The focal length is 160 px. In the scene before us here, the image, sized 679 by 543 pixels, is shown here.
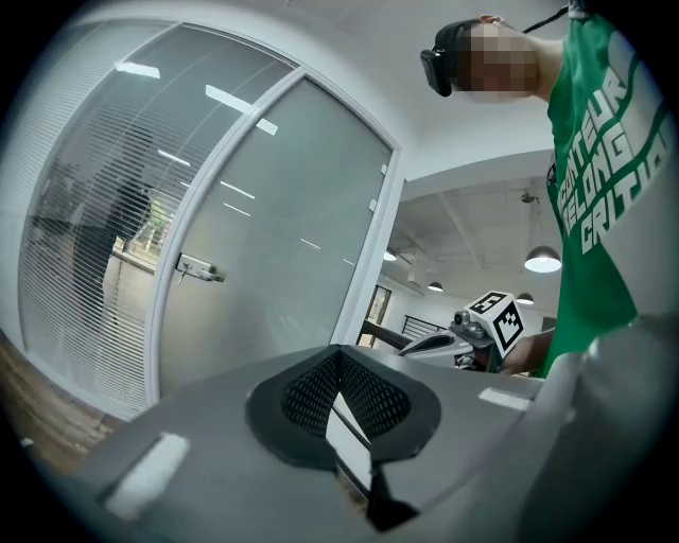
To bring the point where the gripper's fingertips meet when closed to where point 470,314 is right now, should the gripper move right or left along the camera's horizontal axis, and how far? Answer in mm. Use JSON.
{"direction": "right", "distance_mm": 208}

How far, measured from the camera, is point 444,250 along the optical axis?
4.510 m

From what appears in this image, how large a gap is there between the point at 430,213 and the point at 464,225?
2.905 ft

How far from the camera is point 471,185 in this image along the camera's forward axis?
94.8 centimetres

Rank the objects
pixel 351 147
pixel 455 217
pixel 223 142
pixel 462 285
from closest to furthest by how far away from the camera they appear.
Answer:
1. pixel 223 142
2. pixel 351 147
3. pixel 455 217
4. pixel 462 285

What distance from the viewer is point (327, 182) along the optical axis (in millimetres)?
870

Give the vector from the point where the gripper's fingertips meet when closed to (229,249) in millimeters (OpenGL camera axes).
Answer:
(-506, 135, -529)

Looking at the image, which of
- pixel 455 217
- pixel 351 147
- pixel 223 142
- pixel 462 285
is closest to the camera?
pixel 223 142

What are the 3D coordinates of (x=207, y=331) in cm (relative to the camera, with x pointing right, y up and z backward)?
(-62.1, -29.9, -59.6)

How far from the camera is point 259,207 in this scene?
69.2cm

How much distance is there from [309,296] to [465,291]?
6217mm

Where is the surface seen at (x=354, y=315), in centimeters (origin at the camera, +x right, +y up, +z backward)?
(9.3, -30.2, -98.4)

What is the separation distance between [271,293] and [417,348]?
27.98 inches

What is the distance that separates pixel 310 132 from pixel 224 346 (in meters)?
1.261

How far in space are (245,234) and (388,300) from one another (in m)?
6.665

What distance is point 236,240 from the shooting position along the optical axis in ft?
2.139

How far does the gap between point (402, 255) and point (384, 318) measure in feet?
10.923

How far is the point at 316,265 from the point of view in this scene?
88.2 centimetres

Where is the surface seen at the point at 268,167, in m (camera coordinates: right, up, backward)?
(-0.356, 0.505, -0.688)

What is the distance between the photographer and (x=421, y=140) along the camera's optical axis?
1315 mm

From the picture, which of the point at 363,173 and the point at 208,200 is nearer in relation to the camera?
the point at 208,200

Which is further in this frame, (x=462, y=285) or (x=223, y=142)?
(x=462, y=285)

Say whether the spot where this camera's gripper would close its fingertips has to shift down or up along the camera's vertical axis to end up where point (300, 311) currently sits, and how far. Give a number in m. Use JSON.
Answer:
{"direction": "down", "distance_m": 0.187}

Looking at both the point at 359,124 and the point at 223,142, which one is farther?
the point at 359,124

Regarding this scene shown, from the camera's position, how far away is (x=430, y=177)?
1081mm

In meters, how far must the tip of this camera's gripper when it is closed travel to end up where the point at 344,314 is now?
0.898

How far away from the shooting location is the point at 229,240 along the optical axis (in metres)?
0.636
